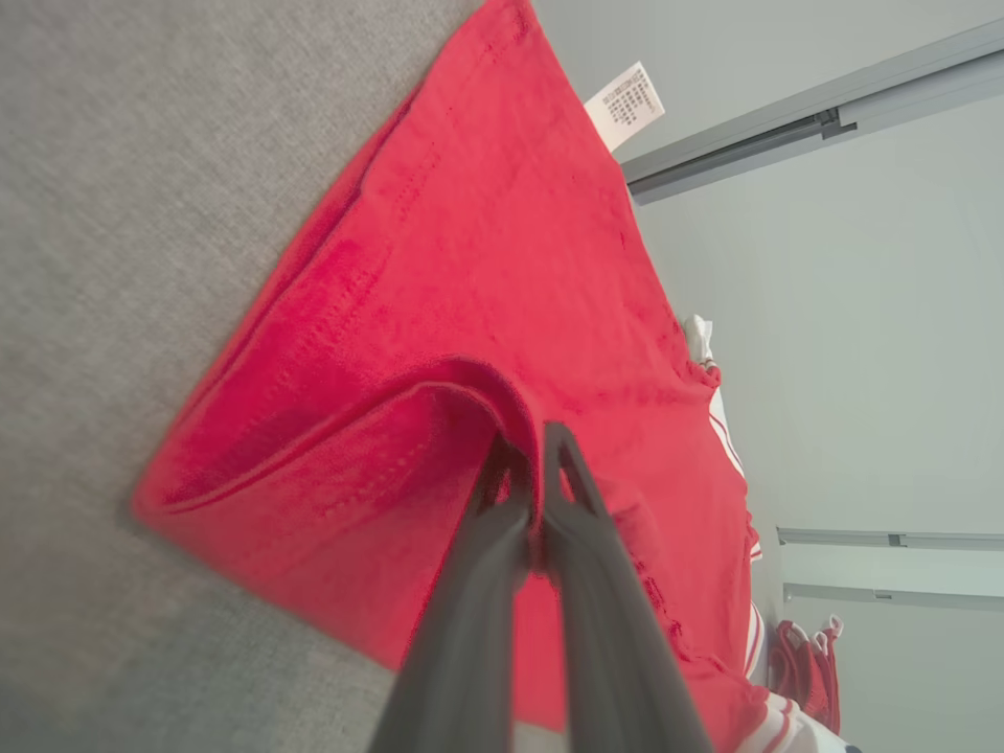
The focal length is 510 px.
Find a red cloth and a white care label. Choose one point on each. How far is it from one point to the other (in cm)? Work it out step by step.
Red cloth: at (458, 315), depth ≈ 16.9 cm
White care label: at (625, 108), depth ≈ 23.5 cm
Gap in the image plane ≈ 12.6 cm
Depth gap = 23.5 - 16.9 = 6.6 cm
Distance = √(gap in the image plane² + depth gap²) = √(12.6² + 6.6²) = 14.2 cm
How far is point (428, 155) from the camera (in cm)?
16.2
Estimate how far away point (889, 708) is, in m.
1.01
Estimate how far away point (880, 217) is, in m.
0.63
